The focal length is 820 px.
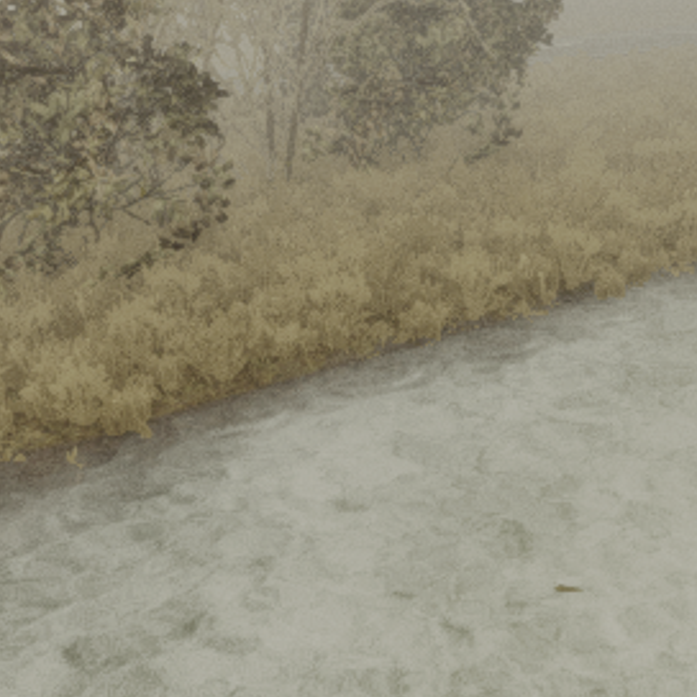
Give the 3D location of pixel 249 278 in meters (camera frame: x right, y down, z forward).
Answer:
(-1.01, -0.73, 8.37)

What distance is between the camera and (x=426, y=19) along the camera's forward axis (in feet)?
40.2

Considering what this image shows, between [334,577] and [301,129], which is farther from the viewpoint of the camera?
[301,129]

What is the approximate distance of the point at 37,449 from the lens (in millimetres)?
6230

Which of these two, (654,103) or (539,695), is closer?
(539,695)

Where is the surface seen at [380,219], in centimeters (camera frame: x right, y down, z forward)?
(40, -165, 1034)

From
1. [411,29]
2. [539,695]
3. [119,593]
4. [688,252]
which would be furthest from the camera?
[411,29]

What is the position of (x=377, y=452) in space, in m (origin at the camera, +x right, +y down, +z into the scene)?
(0.22, 0.77, 6.20)

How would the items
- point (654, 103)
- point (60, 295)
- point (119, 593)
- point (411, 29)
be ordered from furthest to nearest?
point (654, 103) > point (411, 29) > point (60, 295) > point (119, 593)

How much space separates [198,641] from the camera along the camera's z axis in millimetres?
4626

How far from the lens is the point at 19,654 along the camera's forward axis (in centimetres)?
457

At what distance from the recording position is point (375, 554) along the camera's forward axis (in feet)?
17.2

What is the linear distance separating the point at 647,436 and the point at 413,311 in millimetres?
2417

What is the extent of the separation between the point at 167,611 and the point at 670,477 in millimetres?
3562

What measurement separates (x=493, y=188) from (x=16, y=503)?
23.0ft

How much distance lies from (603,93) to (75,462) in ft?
51.6

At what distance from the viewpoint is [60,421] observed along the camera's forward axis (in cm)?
660

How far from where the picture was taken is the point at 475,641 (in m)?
4.65

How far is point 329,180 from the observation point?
39.1 feet

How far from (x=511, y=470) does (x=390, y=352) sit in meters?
1.90

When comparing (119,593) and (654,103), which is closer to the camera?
(119,593)

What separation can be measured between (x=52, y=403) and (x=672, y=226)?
7.15 metres

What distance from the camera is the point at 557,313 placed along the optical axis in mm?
8129
